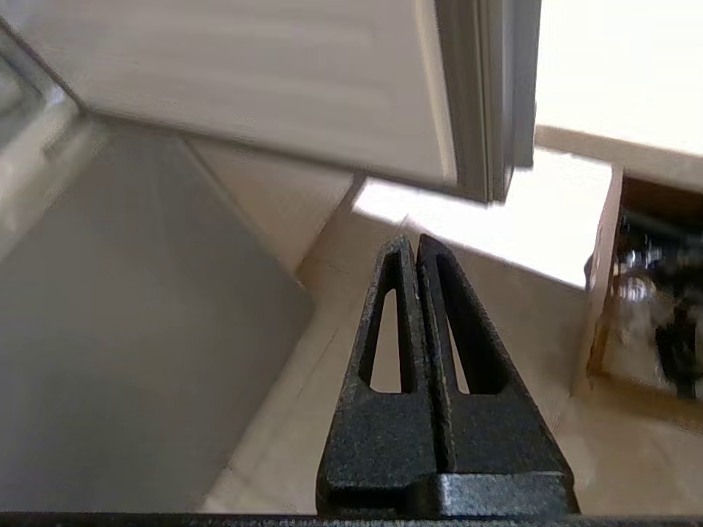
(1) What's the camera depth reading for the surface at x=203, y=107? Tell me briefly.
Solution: Close to 0.493m.
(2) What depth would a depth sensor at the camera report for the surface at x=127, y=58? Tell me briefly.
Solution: Approximately 0.477m.
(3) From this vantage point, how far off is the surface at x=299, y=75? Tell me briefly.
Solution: Looks like 0.377m.
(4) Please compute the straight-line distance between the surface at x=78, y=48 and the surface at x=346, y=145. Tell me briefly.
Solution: Approximately 0.313m.
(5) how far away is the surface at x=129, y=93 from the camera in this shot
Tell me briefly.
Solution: Close to 0.540m.
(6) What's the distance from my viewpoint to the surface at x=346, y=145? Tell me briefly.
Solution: Close to 0.433m.
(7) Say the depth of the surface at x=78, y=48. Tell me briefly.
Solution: Somewhere near 0.508m.
